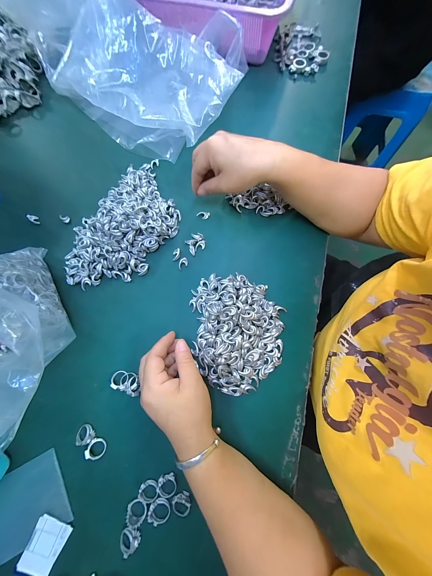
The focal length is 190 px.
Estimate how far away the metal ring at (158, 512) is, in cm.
21.9
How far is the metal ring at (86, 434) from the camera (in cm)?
24.0
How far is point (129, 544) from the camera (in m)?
0.21
